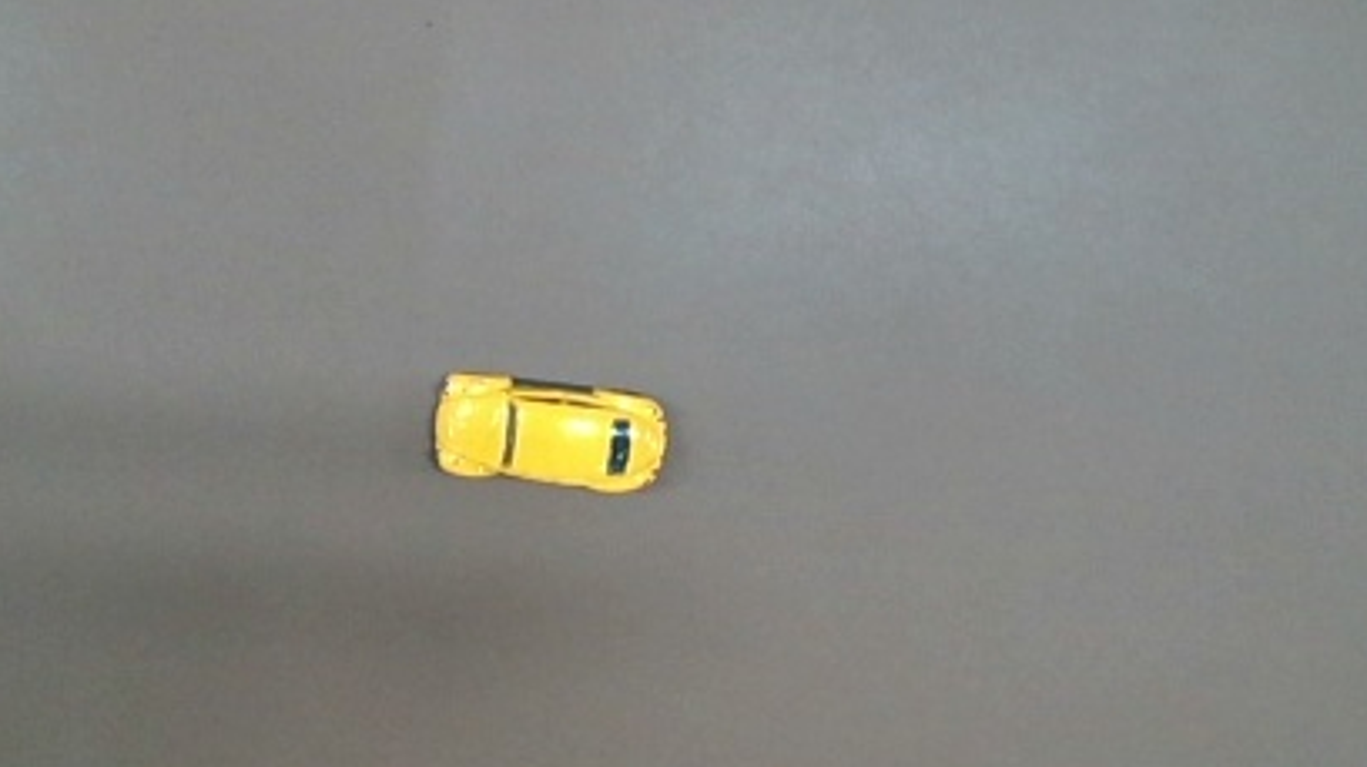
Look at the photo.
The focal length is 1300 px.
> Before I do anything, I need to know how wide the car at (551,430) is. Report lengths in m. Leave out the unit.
0.043
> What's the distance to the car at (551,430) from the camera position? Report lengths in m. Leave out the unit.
0.573
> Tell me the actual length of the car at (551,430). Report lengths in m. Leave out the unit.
0.107
